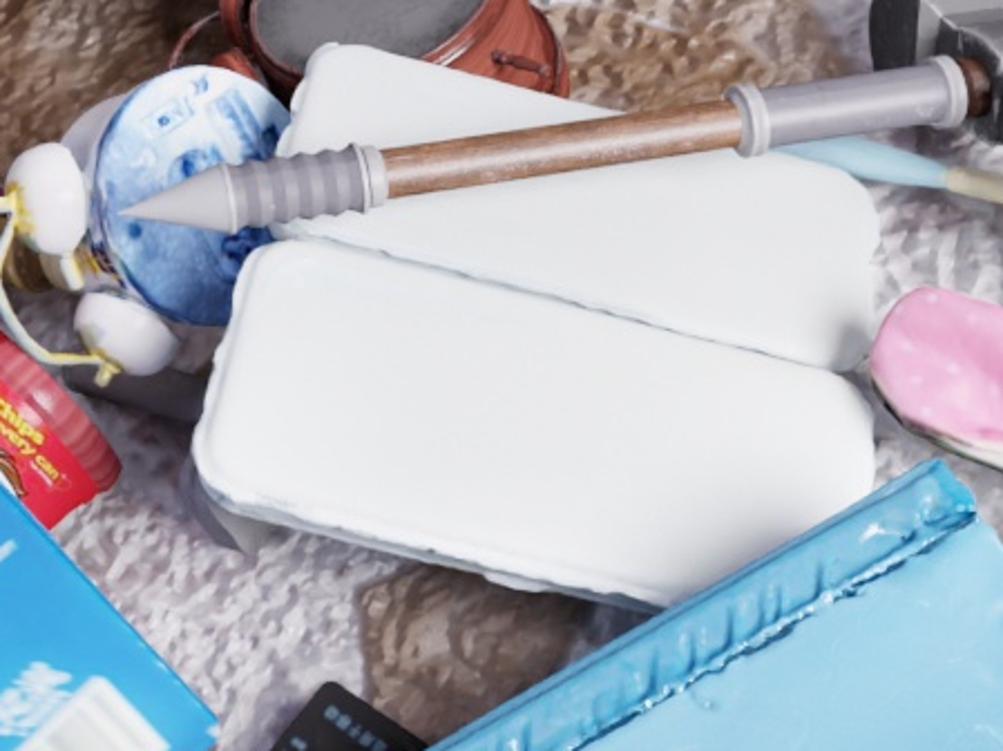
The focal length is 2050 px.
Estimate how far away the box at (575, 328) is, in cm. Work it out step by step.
Endpoints: (236, 280), (875, 445)
Actual size ≈ 21.0 cm
Apparent size = √((875 - 236)² + (445 - 280)²) = 660 px
Distance from the camera = focal length × actual size / apparent size = 2050 × 21.0 / 660 = 65.2 cm
